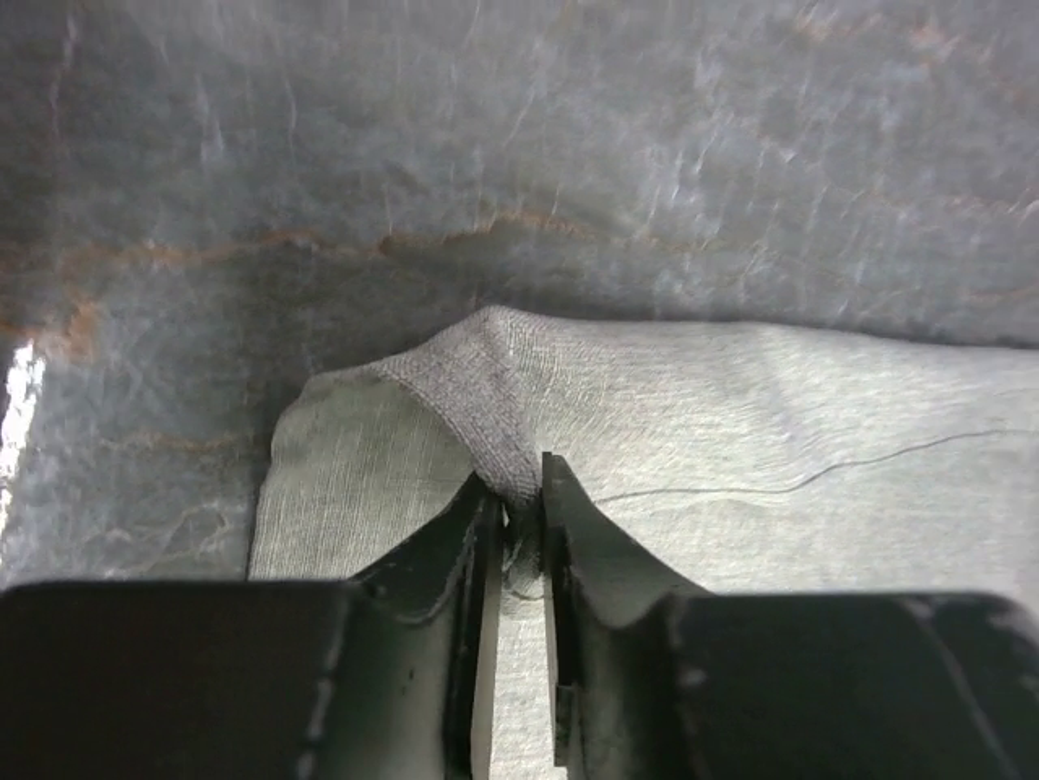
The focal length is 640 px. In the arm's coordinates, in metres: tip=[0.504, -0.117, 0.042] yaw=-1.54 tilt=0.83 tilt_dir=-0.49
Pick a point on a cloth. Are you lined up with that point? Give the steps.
Cloth: at (773, 459)
Spot straight below the gripper: (471, 443)
Error right in the picture ~ 0.113 m
Error up in the picture ~ -0.020 m
Picture right, in the arm's axes = (cos(yaw), sin(yaw)) = (cos(-1.54), sin(-1.54)) = (0.031, -1.000)
Picture up, in the arm's axes = (-sin(yaw), cos(yaw)) = (1.000, 0.031)
Move = error right * picture right + error up * picture up = 0.113 * (0.031, -1.000) + (-0.020) * (1.000, 0.031) = (-0.016, -0.114) m
Target = tip + move = (0.504, -0.117) + (-0.016, -0.114) = (0.488, -0.231) m
Length of the move = sqrt((-0.016)**2 + (-0.114)**2) = 0.115 m
Lined up (within 0.02 m)? 0.115 >= 0.02, so no
